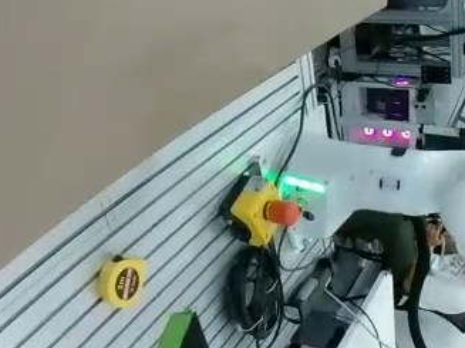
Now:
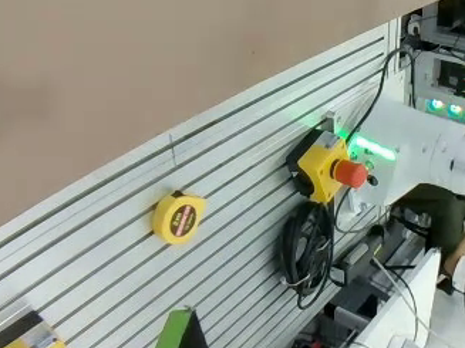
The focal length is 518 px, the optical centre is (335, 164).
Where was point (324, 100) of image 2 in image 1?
[249, 145]
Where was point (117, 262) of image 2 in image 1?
[73, 331]
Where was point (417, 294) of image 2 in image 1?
[376, 319]
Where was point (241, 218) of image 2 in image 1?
[185, 272]
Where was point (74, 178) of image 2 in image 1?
[14, 253]
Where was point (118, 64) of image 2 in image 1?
[38, 142]
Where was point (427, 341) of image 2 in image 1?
out of view
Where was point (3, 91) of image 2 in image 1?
out of view
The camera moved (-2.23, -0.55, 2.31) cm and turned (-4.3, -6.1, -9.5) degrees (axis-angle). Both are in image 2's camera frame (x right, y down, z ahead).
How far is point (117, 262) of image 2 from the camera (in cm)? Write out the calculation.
In image 1: (73, 331)
Lens distortion: too large to triangulate
Depth ≈ 52.7 cm
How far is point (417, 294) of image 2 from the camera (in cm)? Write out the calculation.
In image 1: (376, 319)
Lens distortion: too large to triangulate
Depth ≈ 117.6 cm
